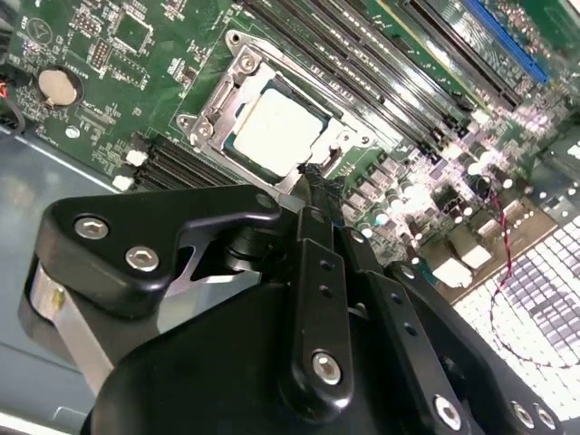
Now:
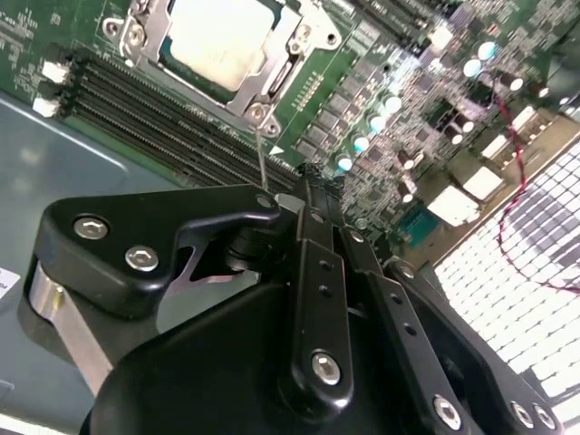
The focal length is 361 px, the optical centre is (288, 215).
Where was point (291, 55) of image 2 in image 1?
[331, 151]
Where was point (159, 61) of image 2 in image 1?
[223, 149]
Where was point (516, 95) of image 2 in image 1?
[506, 189]
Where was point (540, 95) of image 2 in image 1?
[525, 191]
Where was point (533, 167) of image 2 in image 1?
[517, 248]
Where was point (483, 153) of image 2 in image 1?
[478, 231]
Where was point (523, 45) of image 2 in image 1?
[514, 152]
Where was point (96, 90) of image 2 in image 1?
[164, 167]
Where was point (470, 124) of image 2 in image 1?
[470, 209]
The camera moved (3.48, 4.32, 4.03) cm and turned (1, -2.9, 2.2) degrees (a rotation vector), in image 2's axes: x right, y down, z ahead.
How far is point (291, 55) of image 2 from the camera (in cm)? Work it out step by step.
Match in image 1: (331, 151)
Lens distortion: small
With the camera's turn undone = (331, 151) rotated by (-1, 2.9, -2.2) degrees = (347, 155)
Disparity in y = 155 - 55 = 100 px
Pixels from centre = 155 - 215 = -60 px
Depth = (focal length * move down - pixels from centre * move ahead) / disparity = (361 * 4.32 - (-60) * 4.03) / 100 = (1559.52 - (-241.8)) / 100 = 1801.32 / 100 = 18.0 cm
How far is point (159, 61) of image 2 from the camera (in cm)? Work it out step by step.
Match in image 1: (223, 149)
Lens distortion: small
With the camera's turn undone = (223, 149) rotated by (-1, 2.9, -2.2) degrees = (240, 158)
Disparity in y = 158 - 61 = 97 px
Pixels from centre = 158 - 215 = -57 px
Depth = (focal length * move down - pixels from centre * move ahead) / disparity = (361 * 4.32 - (-57) * 4.03) / 97 = (1559.52 - (-229.71)) / 97 = 1789.23 / 97 = 18.4 cm
